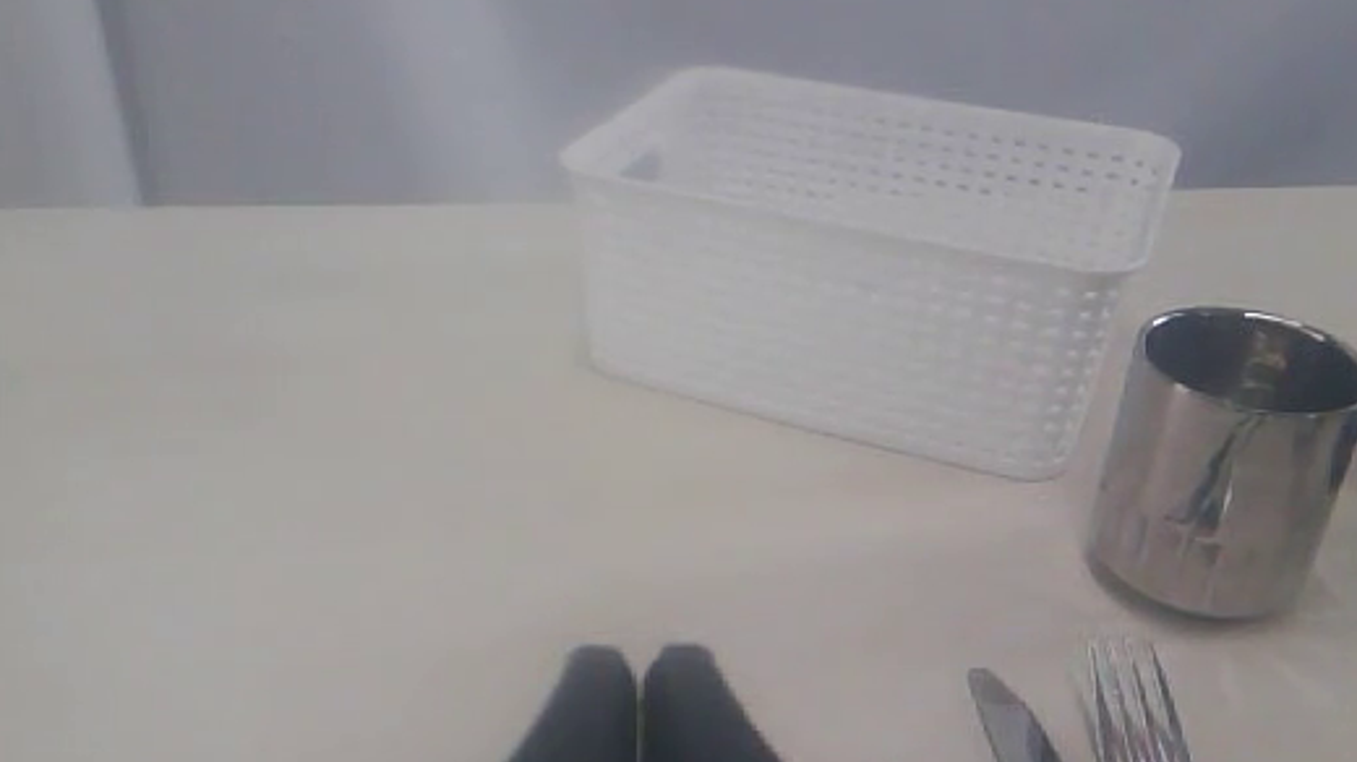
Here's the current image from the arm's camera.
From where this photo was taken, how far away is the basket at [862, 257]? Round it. About 45 cm.
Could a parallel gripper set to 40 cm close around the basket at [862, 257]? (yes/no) Yes
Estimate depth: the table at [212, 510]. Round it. 46 cm, roughly.
